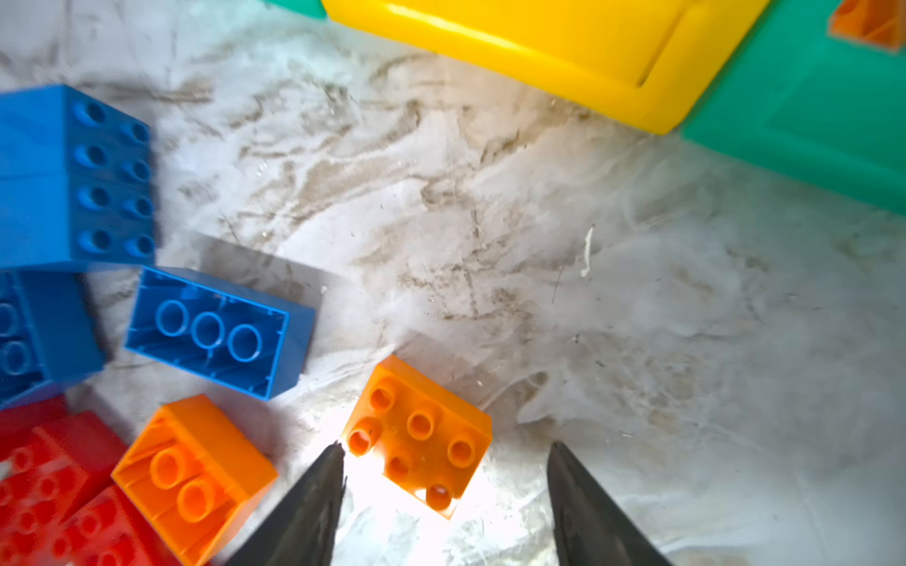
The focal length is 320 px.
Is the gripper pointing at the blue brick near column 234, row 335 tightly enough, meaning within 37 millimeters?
No.
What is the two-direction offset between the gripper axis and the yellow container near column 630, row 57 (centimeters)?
Shift 5.0 centimeters to the right and 10.0 centimeters up.
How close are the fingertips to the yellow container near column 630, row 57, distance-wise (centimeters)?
About 12.0 centimeters straight-line.
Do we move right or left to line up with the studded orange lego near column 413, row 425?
That's left.
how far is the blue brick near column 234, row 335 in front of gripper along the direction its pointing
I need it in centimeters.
3.6 centimeters ahead.
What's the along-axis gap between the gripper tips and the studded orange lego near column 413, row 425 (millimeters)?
12 millimeters in the pointing direction.
